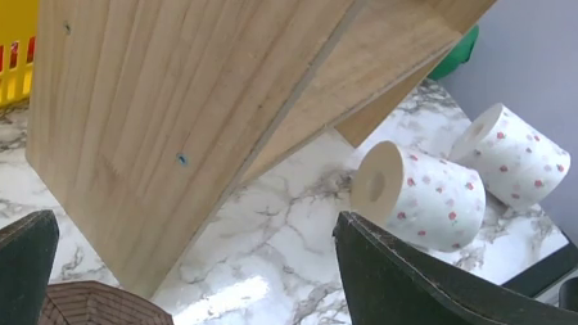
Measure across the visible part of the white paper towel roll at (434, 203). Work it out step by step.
Actual size ~ 15.3 cm
Opposite edges: (355, 176), (482, 220)
Apparent size = sqrt((482 - 355)**2 + (220 - 176)**2) = 134 px
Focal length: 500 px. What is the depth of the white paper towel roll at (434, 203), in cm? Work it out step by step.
Depth = focal length * actual size / apparent size = 500 * 15.3 / 134 = 57.1 cm
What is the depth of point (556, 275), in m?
0.700
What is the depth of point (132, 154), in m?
0.362
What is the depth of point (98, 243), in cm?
47.5
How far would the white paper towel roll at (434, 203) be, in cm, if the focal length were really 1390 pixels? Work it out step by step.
Depth = focal length * actual size / apparent size = 1390 * 15.3 / 134 = 158.7 cm
